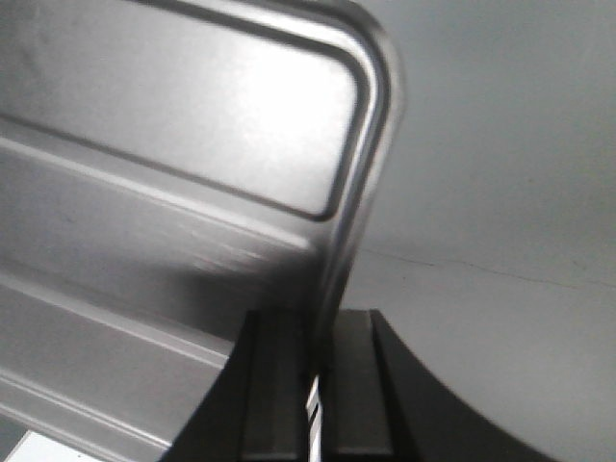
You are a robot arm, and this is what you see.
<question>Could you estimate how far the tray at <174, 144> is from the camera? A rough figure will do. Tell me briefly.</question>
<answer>About 11 cm from the camera.</answer>
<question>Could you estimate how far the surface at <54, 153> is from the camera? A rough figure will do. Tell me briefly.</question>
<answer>About 12 cm from the camera.</answer>
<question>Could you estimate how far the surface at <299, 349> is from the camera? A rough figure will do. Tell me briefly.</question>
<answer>About 10 cm from the camera.</answer>
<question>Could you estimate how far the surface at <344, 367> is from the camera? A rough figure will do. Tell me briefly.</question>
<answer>About 9 cm from the camera.</answer>
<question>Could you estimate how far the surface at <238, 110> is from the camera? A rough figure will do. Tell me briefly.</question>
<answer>About 11 cm from the camera.</answer>
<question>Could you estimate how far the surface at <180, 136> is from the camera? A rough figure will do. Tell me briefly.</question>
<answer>About 11 cm from the camera.</answer>
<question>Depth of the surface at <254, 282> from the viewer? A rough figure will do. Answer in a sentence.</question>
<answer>It's roughly 12 cm from the lens.</answer>
